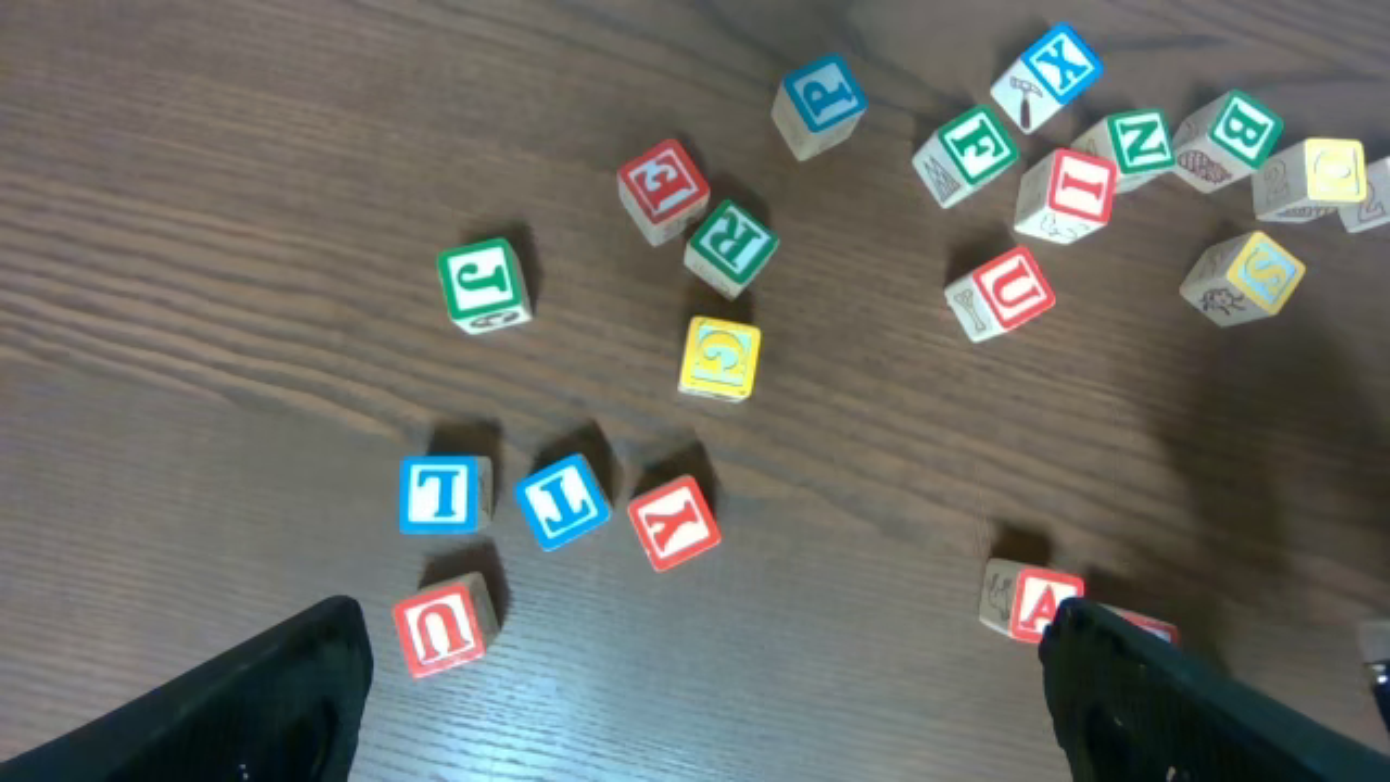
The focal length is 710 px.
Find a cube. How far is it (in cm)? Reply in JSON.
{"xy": [1243, 281], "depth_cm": 31.5}
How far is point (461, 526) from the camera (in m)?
0.28
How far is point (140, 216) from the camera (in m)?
0.31
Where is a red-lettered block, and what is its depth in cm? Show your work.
Position in the image: (674, 520)
Endpoints: (657, 489), (691, 557)
Apparent span = sqrt((691 - 657)^2 + (557 - 489)^2) = 76 px
Real span: about 3.1 cm
Depth = focal length * real span / apparent span = 710 * 3.1 / 76 = 29.0 cm
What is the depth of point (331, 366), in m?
0.31
